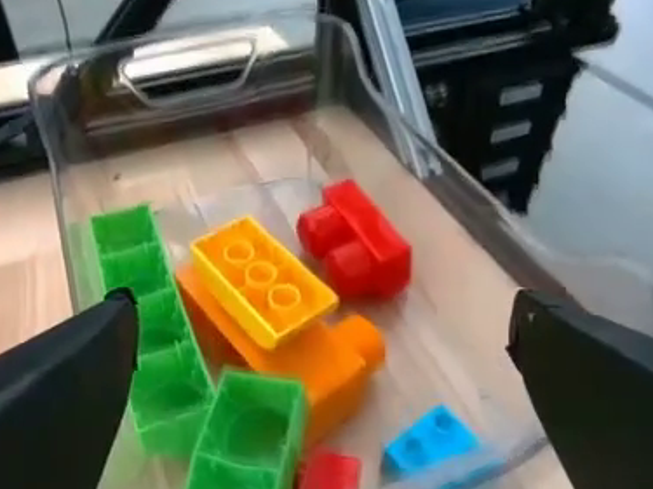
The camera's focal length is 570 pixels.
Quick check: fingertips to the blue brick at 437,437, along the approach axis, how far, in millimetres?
Still 82 millimetres.
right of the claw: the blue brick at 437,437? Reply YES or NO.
YES
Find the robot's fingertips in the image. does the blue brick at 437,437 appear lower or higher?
In the image, the blue brick at 437,437 appears lower than the robot's fingertips.
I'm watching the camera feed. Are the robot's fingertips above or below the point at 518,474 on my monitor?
In the image, the robot's fingertips are above the point at 518,474.
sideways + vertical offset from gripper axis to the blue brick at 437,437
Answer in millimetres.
It's 52 millimetres to the right and 103 millimetres down.
